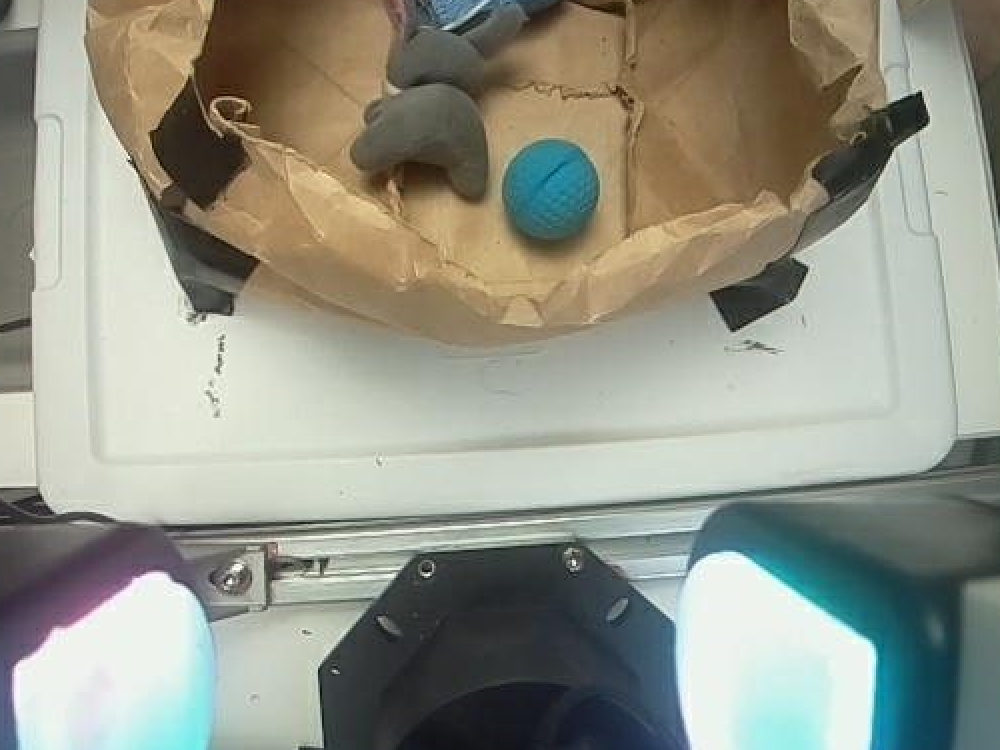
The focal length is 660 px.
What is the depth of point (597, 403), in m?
0.29
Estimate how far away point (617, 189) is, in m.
0.29
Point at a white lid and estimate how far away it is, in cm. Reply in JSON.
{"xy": [473, 413], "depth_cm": 28.7}
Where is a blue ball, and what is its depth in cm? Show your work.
Pixel: (549, 189)
Edges: (551, 141), (551, 243)
Size in the image = 243 − 141 = 102 px
Actual size ≈ 4.1 cm
Distance from the camera = focal length × actual size / size in the image = 660 × 4.1 / 102 = 26.5 cm
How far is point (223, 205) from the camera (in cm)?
18.5
